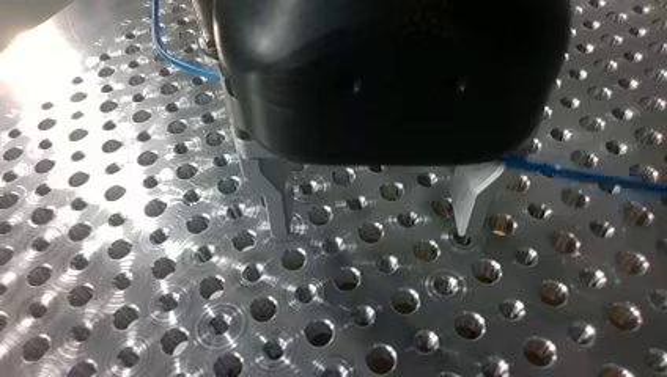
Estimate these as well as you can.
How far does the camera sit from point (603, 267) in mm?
152
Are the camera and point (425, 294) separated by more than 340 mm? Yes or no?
no
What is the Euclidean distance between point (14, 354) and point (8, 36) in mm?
206
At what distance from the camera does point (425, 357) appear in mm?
140
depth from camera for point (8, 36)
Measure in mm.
272
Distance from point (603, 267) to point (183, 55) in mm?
210
